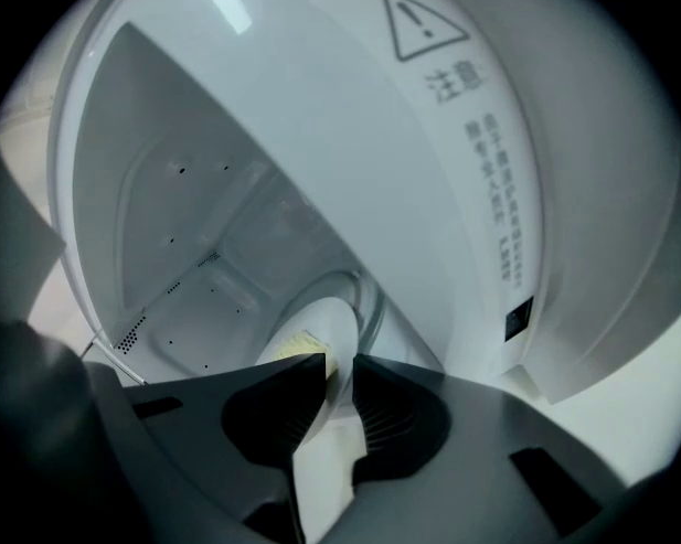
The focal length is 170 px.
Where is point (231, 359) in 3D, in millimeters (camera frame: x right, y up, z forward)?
(-191, -152, 241)

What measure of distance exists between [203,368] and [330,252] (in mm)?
287

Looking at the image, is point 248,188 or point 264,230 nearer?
point 248,188

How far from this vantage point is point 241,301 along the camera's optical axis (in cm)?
32.4

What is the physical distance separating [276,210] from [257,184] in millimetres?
52

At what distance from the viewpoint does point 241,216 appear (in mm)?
267

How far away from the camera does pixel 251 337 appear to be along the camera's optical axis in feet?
0.97

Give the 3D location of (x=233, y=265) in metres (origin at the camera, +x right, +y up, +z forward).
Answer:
(-0.228, 0.015, 0.322)

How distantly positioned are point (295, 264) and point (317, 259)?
1.84 inches

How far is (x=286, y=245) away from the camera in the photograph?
0.983ft

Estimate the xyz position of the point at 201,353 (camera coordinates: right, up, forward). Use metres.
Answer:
(-0.222, -0.130, 0.205)

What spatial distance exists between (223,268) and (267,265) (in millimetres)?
99

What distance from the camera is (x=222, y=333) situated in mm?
257

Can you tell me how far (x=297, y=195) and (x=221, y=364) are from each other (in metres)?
0.31

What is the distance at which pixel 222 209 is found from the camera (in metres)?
0.22

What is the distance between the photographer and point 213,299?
0.898ft

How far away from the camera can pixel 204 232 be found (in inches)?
8.75

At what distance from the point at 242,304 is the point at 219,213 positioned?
0.19 m

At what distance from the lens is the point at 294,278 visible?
0.34 metres
